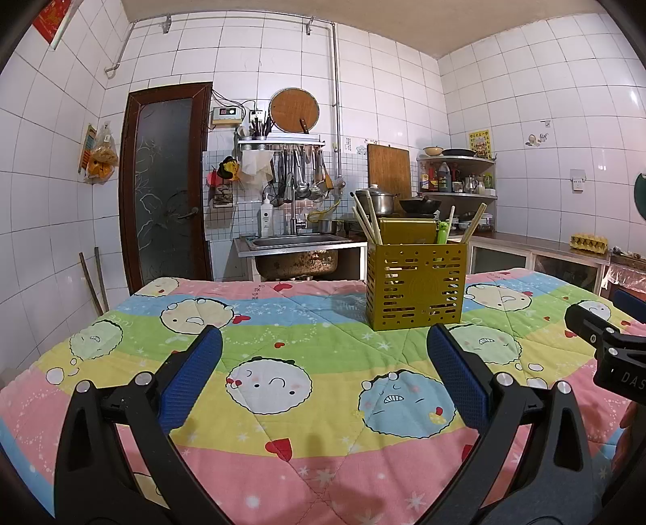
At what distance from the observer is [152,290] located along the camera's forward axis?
0.471 metres

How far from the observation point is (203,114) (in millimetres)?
1332

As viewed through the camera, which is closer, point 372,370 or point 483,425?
point 483,425

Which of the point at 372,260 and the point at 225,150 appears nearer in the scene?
the point at 372,260

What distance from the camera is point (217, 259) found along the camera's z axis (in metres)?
1.556

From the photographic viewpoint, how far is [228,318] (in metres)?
0.388

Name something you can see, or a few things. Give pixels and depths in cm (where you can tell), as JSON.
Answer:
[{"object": "quilted cartoon tablecloth", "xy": [283, 323], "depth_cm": 37.5}, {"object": "sink", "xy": [299, 242]}, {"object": "green utensil", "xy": [443, 232], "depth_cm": 39.7}, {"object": "yellow slotted utensil holder", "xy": [416, 287], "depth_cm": 34.7}]

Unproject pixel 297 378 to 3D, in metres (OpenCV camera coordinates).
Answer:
(-0.028, 0.132, 0.249)

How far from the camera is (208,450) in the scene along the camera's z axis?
0.457 ft

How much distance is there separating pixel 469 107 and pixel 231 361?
2723mm

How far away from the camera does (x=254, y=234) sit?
5.303 ft

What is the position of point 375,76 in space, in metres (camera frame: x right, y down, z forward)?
(0.460, -1.581, 1.740)

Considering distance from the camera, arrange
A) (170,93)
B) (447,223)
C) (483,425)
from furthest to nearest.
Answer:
(170,93) > (447,223) > (483,425)

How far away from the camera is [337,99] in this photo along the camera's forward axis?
1.633 meters

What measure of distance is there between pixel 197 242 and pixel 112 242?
2.130 ft

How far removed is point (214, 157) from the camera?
142.4cm

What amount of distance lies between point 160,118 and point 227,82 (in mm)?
524

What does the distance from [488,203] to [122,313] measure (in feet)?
8.176
